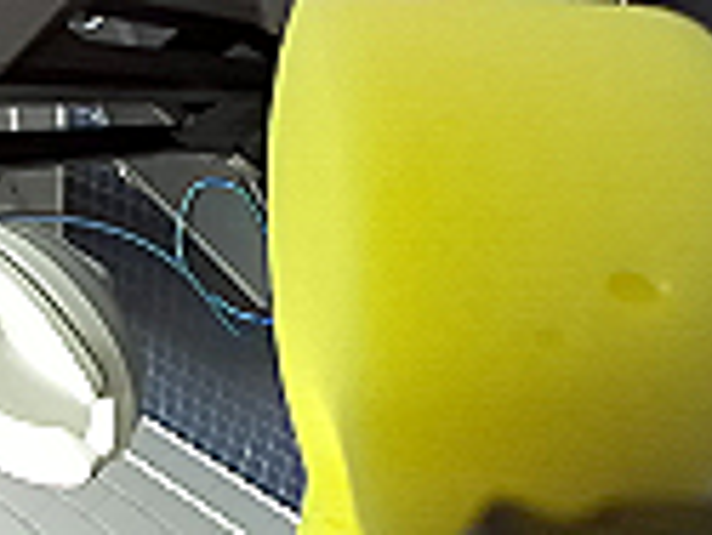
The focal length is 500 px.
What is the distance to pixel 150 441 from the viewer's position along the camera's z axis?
3.918 ft

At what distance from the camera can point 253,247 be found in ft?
1.880

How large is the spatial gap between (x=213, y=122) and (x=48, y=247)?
439 millimetres

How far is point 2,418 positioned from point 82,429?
0.466 feet

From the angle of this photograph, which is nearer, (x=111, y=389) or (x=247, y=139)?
(x=247, y=139)

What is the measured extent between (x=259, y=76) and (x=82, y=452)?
0.610m

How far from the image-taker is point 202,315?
105.3 cm

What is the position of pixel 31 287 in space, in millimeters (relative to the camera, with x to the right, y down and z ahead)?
(-421, 26, 633)

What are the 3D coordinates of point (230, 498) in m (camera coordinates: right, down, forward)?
(-0.283, 0.522, 1.110)

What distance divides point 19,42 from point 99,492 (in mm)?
1135

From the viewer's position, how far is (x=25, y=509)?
3.264 ft

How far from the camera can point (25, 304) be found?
0.628 meters

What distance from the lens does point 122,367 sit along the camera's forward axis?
2.119 ft

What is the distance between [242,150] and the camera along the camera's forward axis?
0.457 meters

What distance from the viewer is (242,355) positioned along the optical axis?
3.414 feet

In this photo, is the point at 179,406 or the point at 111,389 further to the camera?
the point at 179,406

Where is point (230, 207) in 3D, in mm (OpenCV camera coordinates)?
(-146, -69, 576)

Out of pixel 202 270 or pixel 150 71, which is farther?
pixel 202 270

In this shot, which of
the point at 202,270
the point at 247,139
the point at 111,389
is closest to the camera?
the point at 247,139

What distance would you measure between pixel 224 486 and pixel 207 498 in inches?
1.81

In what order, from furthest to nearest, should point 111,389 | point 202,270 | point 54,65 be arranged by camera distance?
point 202,270 > point 111,389 > point 54,65

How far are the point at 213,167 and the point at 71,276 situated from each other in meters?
0.259

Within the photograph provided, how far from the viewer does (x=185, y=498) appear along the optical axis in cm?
109.0
